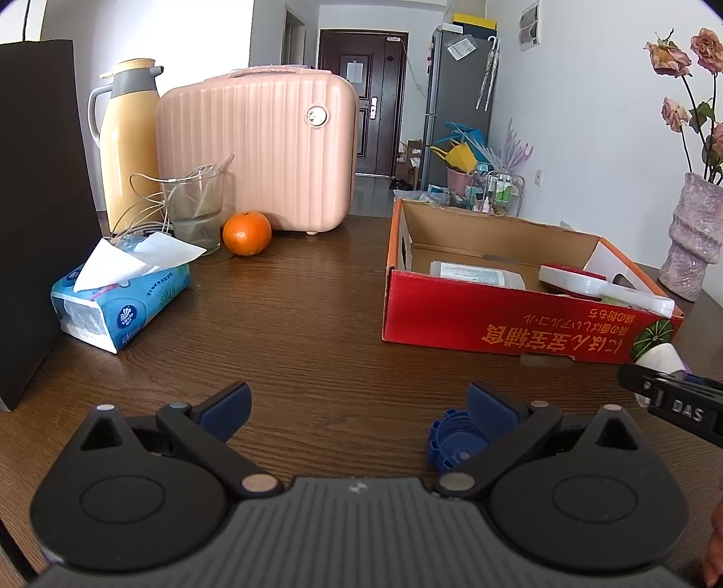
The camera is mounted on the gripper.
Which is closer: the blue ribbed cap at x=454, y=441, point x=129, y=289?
The blue ribbed cap at x=454, y=441.
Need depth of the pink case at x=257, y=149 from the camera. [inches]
16.3 inches.
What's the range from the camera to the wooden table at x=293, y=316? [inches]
12.6 inches.
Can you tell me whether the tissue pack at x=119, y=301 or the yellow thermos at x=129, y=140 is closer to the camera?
The tissue pack.
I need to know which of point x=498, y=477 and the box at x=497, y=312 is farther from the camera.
The box at x=497, y=312.
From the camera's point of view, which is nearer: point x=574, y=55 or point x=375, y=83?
Point x=574, y=55.
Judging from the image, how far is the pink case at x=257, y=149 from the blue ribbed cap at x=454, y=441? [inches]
16.4 inches.
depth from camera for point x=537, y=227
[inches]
17.1 inches.
